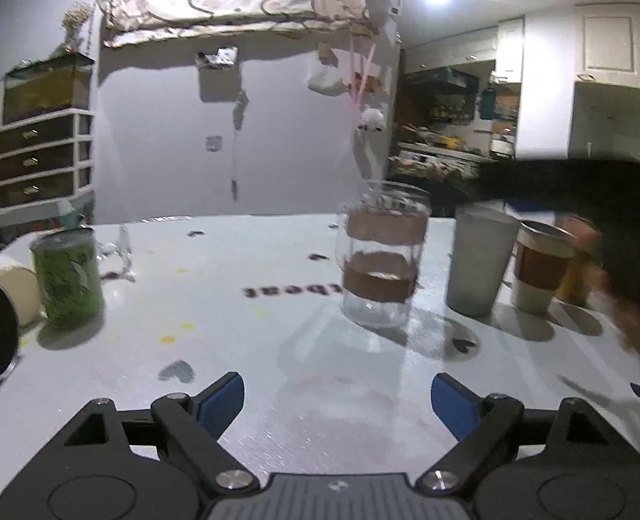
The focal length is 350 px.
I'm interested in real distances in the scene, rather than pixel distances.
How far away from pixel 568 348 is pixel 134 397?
407 millimetres

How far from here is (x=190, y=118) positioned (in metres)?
1.094

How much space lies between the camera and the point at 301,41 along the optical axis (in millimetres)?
1082

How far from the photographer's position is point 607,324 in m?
0.350

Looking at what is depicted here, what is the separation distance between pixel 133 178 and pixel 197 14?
24.42 inches

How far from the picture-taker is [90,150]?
0.994 meters

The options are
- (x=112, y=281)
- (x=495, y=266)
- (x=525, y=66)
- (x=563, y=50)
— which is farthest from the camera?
(x=525, y=66)

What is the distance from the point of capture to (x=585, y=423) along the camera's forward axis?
0.066 metres

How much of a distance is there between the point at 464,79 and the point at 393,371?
3144mm

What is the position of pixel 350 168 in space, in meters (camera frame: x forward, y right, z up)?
(1.305, 0.114, 0.352)

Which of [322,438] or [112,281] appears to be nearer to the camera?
[322,438]

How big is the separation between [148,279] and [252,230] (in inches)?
9.05

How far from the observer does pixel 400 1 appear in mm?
1093

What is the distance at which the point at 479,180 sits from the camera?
0.154 m

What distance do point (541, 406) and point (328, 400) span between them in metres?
0.171

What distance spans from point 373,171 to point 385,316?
1098mm

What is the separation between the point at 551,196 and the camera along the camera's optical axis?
0.131m

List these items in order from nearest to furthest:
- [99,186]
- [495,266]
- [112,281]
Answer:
[495,266] → [112,281] → [99,186]

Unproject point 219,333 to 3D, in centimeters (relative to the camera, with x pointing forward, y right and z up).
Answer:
(29.6, -8.9, -6.3)

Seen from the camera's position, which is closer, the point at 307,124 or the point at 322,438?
the point at 322,438

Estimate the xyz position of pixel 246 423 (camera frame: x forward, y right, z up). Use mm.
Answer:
(201, -48, -102)

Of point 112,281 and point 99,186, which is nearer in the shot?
point 112,281

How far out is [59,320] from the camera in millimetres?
270
